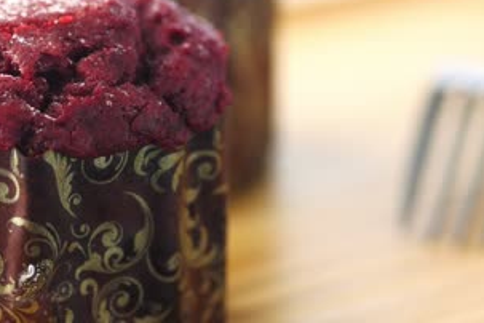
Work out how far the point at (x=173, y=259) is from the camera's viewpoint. 31.6 centimetres.
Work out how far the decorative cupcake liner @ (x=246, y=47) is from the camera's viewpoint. 39.4 centimetres.
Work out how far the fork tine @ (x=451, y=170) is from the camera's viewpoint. 39.0 centimetres.
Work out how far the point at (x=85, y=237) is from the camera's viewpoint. 30.9 centimetres.
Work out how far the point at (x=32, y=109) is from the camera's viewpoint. 30.5 centimetres.
